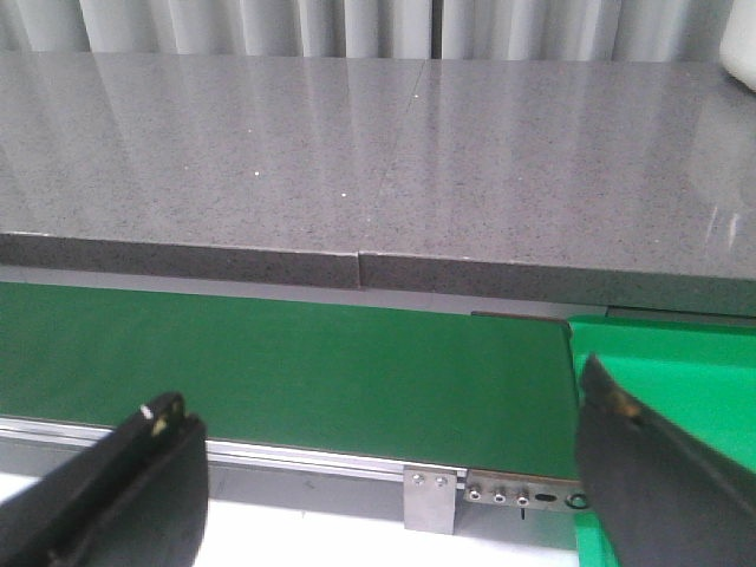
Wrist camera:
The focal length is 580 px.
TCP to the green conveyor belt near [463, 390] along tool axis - 26.4 cm
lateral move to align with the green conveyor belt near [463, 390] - 5.9 cm right
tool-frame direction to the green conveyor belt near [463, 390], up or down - down
